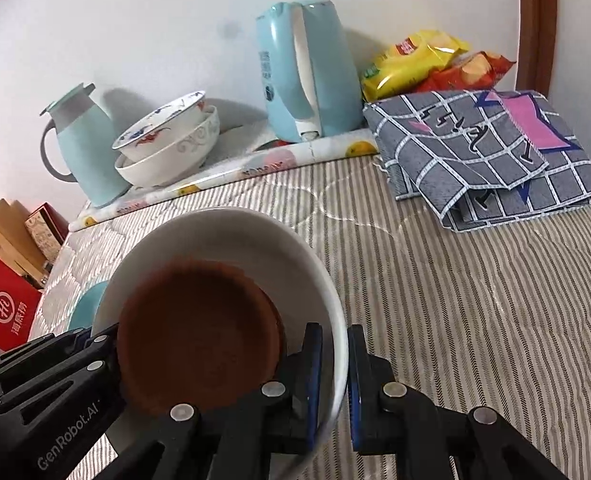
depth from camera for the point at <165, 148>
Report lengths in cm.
36.5
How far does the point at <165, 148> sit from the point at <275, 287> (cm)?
32.9
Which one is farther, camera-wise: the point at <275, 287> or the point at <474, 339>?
point at <474, 339>
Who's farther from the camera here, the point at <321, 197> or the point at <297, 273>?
point at <321, 197>
